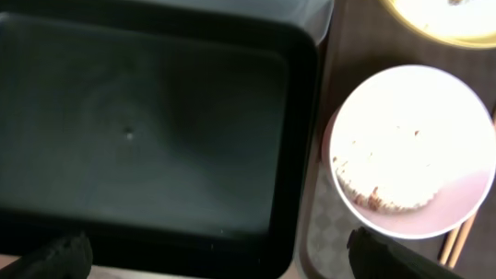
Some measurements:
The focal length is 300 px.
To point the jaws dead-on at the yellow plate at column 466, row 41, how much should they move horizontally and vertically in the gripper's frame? 20.6 cm right / 3.6 cm up.
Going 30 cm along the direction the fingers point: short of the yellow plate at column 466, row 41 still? No.
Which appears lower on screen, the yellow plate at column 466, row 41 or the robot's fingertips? The robot's fingertips.
